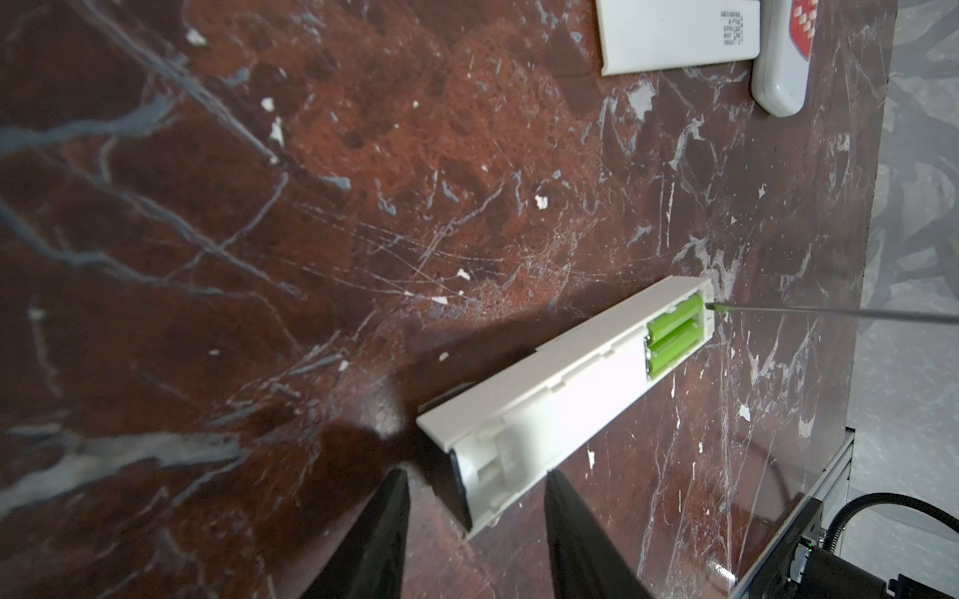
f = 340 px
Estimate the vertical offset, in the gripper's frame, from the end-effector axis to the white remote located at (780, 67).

Up by 11.4 cm.

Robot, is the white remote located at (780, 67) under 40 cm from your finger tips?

Yep.

